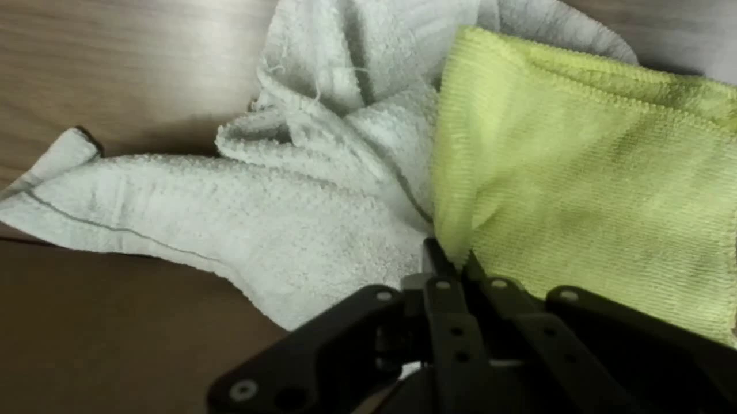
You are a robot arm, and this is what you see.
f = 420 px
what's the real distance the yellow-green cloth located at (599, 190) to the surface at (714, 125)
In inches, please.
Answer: It's about 2.0 in.
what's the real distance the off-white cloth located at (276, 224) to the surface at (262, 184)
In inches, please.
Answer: It's about 0.9 in.
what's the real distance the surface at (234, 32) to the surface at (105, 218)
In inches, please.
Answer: It's about 4.2 in.
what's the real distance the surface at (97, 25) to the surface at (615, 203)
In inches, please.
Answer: It's about 9.4 in.
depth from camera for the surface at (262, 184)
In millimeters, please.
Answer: Its depth is about 175 mm.
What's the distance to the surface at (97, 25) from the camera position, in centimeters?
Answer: 19.0 cm, roughly.
